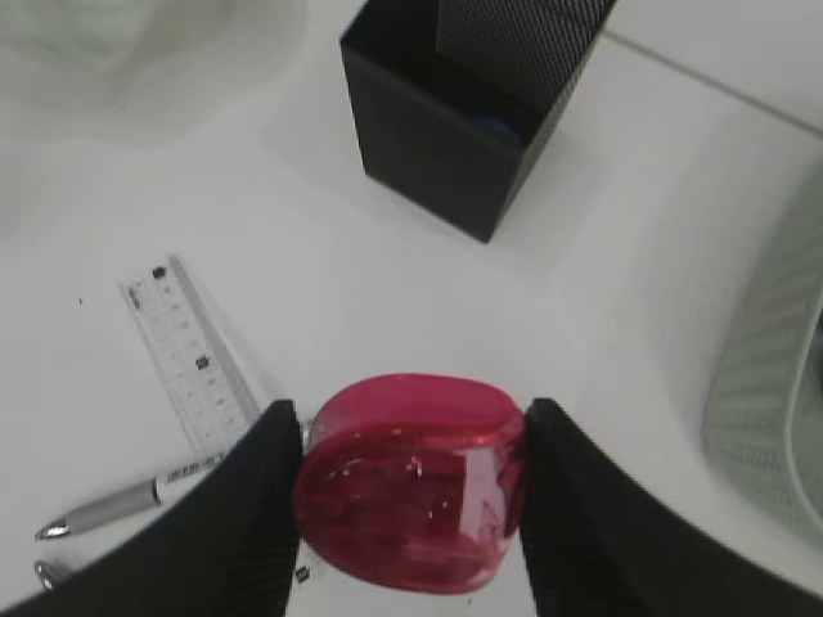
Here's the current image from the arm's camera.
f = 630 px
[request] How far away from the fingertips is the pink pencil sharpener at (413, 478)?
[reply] 0.021 meters
